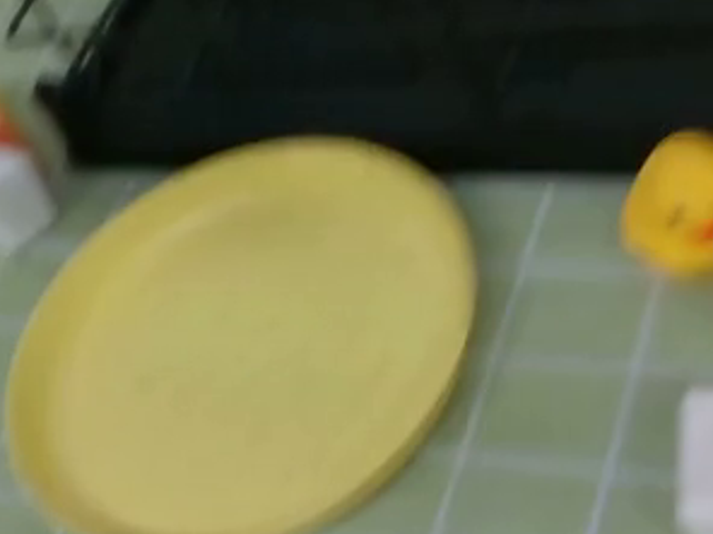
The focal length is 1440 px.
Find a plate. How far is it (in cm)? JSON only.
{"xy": [249, 340], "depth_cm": 52.7}
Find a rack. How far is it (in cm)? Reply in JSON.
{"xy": [600, 3], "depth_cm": 52.0}
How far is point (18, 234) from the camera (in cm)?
62.2
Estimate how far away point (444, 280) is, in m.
0.502
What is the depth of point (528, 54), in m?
0.524
